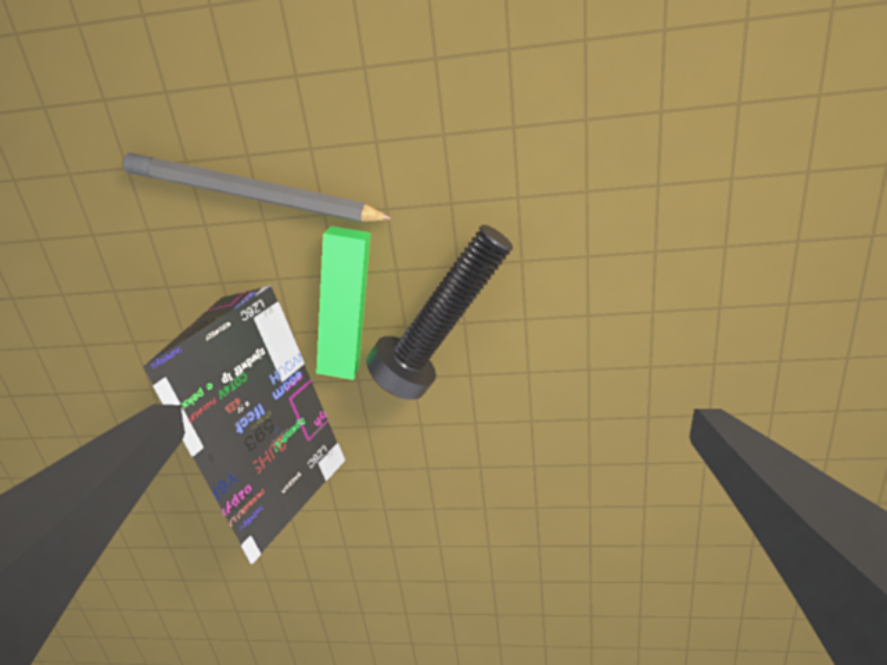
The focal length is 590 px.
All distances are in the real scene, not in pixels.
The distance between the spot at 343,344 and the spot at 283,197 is 6.7 centimetres.
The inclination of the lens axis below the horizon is 63°.
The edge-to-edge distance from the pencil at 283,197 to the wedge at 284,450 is 3.9 centimetres.
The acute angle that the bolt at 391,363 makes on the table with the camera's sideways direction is 57°.
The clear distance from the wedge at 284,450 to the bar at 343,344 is 1.0 centimetres.
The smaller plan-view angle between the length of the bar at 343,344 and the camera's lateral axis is 82°.
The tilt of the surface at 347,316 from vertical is 90°.
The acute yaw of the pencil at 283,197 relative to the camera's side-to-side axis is 11°.
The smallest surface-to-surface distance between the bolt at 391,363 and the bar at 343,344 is 0.6 centimetres.
